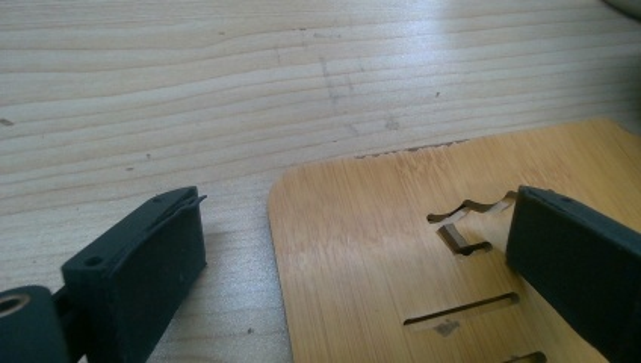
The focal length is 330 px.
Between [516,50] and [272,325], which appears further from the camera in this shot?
[516,50]

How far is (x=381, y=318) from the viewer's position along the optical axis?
86 mm

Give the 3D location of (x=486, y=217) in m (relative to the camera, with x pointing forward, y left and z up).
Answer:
(0.104, -0.052, -0.011)

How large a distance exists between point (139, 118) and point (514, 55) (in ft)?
0.548

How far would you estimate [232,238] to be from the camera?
102 mm

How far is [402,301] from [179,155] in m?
0.087

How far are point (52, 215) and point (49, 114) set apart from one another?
4.2cm

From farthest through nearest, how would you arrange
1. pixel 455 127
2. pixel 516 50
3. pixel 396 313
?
pixel 516 50 → pixel 455 127 → pixel 396 313

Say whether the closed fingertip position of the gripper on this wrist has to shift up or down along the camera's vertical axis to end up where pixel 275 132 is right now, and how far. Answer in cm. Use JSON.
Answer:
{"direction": "up", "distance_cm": 2.6}

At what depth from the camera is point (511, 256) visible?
3.74 inches

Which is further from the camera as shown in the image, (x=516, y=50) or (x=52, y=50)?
(x=516, y=50)

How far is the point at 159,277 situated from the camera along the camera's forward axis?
0.066m

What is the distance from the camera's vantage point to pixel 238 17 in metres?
0.151

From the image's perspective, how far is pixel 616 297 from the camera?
2.36 inches

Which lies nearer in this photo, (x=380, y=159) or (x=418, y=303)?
(x=418, y=303)

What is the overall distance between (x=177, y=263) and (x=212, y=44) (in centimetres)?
10.4

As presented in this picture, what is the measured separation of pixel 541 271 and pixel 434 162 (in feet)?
0.153

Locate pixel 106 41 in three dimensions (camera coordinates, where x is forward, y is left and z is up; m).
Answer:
(0.137, 0.090, 0.059)

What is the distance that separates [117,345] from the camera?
56 mm

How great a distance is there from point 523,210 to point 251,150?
85mm

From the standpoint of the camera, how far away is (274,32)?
14.8 cm

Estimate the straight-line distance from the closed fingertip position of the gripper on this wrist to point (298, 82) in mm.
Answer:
56

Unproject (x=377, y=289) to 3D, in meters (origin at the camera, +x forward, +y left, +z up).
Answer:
(0.090, -0.015, -0.030)

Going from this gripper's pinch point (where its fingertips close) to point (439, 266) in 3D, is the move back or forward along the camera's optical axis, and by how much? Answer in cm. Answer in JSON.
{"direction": "back", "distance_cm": 1.9}

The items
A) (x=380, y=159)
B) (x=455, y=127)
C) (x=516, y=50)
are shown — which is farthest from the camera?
(x=516, y=50)

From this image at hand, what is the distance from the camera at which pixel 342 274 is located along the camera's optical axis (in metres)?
0.091

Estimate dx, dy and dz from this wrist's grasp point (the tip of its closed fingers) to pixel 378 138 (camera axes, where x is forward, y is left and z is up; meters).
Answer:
(0.011, -0.012, 0.024)
